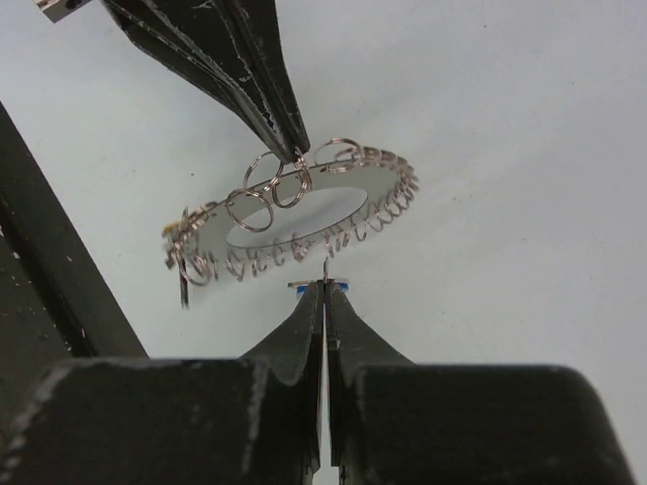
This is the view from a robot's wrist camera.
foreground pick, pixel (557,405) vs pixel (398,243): Pixel (557,405).
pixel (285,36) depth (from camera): 34.5 centimeters.
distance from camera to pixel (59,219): 29.7 centimeters.
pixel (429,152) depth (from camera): 35.6 centimeters.
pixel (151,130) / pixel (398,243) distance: 22.2 centimeters.
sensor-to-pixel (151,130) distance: 31.3 centimeters.
